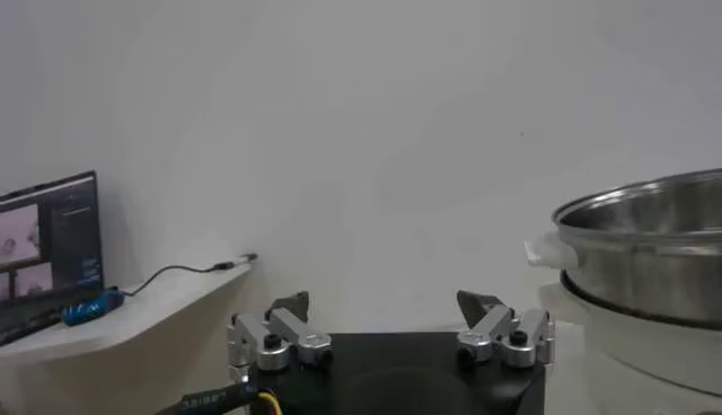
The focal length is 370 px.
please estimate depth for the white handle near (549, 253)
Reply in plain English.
From where the picture was taken, the white handle near (549, 253) is about 37.4cm away.

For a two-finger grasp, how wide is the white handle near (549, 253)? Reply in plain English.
For the white handle near (549, 253), the width is 4.6cm.

